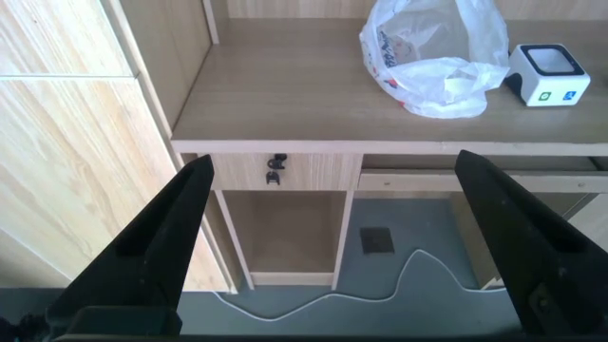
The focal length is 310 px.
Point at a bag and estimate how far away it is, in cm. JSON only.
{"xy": [435, 41], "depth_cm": 67.2}
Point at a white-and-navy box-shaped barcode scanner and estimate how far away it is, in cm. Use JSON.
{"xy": [547, 79], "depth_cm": 53.1}
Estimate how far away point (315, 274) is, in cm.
94.6
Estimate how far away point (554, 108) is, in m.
0.565
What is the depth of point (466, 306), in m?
1.006
